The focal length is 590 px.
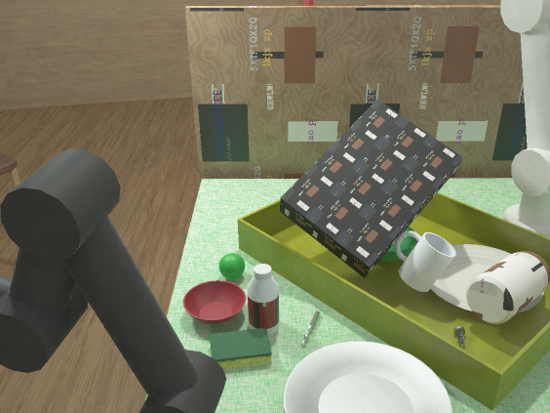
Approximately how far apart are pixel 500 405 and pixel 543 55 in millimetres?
680

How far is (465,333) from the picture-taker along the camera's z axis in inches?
40.28

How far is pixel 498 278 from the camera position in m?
0.977

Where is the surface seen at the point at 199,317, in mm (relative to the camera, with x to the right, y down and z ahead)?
(-131, 193, 1021)

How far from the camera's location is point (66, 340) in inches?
76.21

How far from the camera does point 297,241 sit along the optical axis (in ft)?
4.206

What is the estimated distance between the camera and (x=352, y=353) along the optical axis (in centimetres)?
96.5

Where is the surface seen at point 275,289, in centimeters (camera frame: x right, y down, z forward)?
(0.1, 14.0, 99.6)

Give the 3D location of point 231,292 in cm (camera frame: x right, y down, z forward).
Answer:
(-8.1, 16.1, 110.3)

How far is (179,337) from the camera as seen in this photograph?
40.48 inches

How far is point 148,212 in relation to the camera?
2650mm

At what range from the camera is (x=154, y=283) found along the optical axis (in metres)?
2.195

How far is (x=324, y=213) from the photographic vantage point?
1.086m

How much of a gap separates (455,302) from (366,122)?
0.389 metres

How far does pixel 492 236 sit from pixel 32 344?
3.141ft
